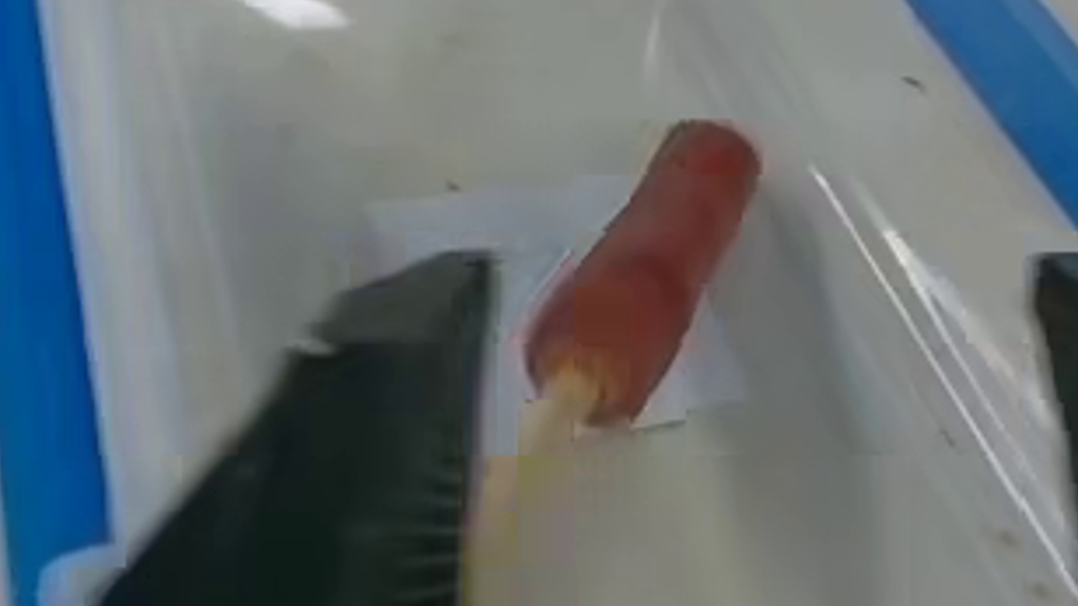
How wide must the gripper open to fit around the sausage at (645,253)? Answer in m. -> 0.018
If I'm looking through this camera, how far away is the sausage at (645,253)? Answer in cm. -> 20.7
